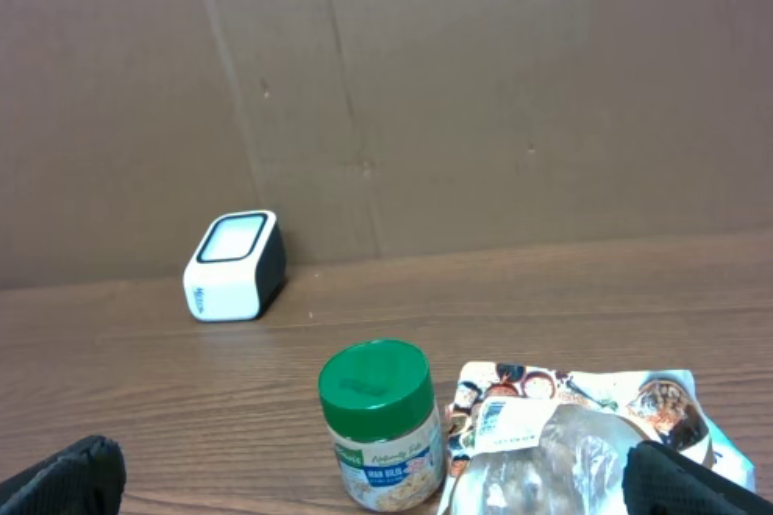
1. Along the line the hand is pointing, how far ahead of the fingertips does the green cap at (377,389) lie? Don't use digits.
six inches
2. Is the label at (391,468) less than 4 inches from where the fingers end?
no
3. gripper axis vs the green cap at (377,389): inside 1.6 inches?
no
